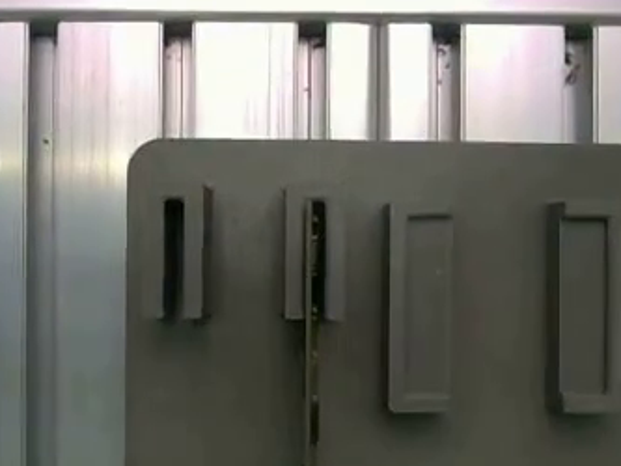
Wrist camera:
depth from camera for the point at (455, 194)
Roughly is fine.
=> In camera coordinates, the point at (455, 194) has a depth of 21 cm.
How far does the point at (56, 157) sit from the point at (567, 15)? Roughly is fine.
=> The vector from the point at (567, 15) to the point at (56, 157) has a length of 16 cm.
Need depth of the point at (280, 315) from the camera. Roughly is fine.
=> The range from the camera to the point at (280, 315) is 21 cm.
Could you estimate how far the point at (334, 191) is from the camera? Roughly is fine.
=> From where the picture was taken, the point at (334, 191) is about 19 cm away.
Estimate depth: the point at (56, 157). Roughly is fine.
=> The point at (56, 157) lies at roughly 22 cm from the camera.
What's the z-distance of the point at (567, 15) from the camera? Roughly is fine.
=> The camera sees the point at (567, 15) at a depth of 23 cm.
